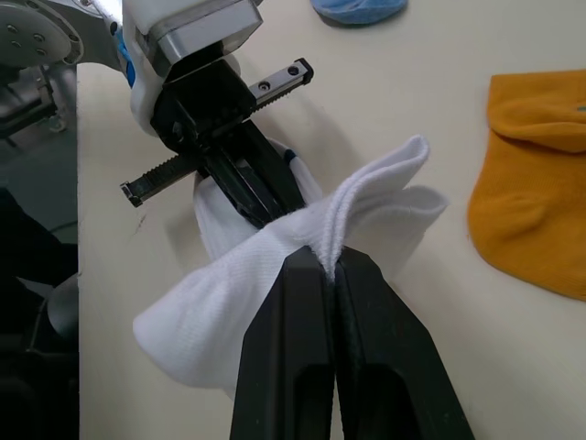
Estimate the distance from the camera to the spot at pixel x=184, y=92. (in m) 0.156
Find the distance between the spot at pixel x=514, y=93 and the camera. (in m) 0.211
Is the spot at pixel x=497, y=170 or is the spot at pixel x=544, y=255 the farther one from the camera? spot at pixel x=497, y=170
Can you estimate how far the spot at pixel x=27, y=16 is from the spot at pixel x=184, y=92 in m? 0.112
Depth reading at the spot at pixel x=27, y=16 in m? 0.189
